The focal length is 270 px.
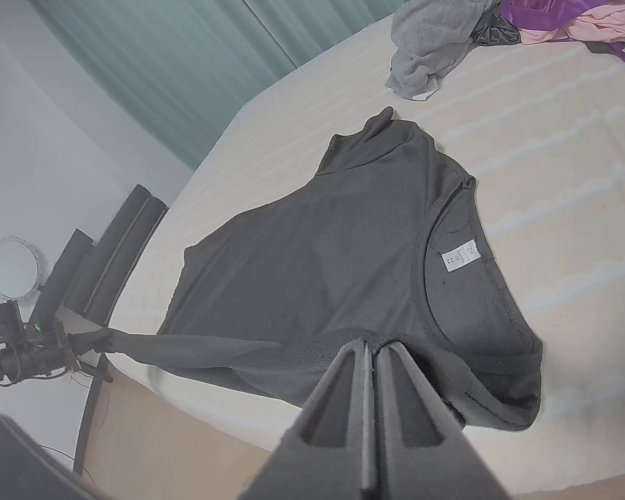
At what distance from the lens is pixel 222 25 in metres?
1.34

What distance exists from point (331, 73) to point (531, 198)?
0.81 meters

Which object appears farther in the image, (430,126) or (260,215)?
(260,215)

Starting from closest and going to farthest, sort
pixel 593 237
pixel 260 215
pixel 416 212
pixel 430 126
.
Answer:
pixel 593 237 → pixel 416 212 → pixel 430 126 → pixel 260 215

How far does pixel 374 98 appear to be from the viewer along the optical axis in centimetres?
47.6

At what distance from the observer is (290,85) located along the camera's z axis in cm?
104.2

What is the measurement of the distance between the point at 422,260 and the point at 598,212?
16.2 cm

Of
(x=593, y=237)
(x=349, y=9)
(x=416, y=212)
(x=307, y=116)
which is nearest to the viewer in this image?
(x=593, y=237)

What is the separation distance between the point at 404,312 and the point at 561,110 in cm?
28.5

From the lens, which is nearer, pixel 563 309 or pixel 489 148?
pixel 563 309

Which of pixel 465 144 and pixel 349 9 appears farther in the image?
pixel 349 9

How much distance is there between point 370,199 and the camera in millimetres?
323

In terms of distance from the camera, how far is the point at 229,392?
1.051 ft

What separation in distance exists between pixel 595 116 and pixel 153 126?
115.72 inches

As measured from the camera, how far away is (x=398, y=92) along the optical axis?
15.40 inches

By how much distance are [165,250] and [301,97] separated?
0.66 metres

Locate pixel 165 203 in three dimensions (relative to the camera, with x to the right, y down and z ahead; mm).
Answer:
(-1418, -399, 2447)

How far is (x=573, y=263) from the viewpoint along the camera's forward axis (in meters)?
0.14

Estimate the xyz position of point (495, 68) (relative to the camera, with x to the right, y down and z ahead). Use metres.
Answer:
(0.278, -0.277, 0.293)

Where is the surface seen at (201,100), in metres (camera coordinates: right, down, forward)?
(-0.924, -1.133, 1.892)

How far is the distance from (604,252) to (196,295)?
22.39 inches

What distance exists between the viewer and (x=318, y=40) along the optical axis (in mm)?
1317

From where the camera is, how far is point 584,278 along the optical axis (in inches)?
5.27
